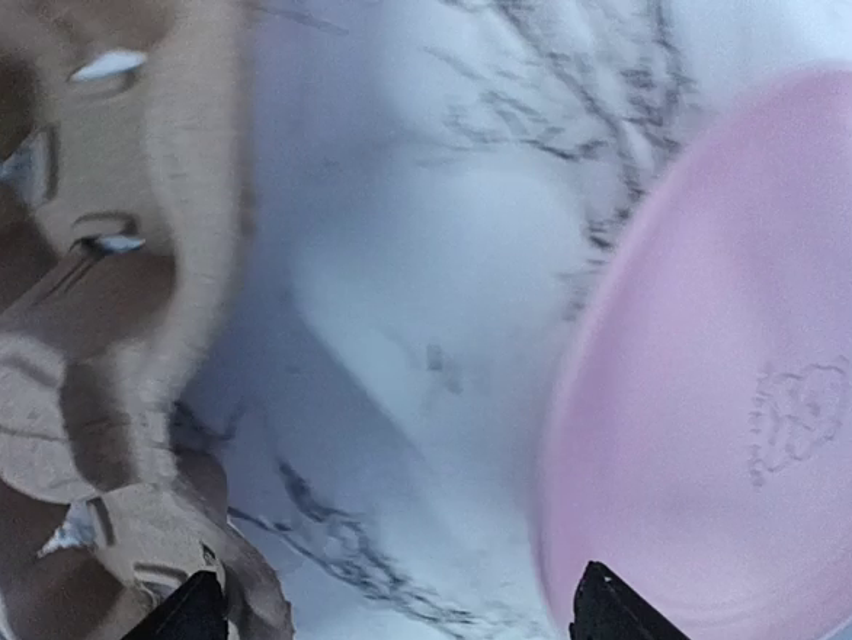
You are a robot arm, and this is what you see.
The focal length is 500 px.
- How big a vertical shift, in the end effector's frame, aims the gripper at the brown moulded cup carrier at <92, 192>?
- Up by 7.6 centimeters.
- lateral offset of the brown moulded cup carrier at <92, 192> from the gripper fingers?
- Left by 7.7 centimeters.
- How far past the fingertips, in the pointing direction, is the brown moulded cup carrier at <92, 192>?
- About 5.2 centimeters.
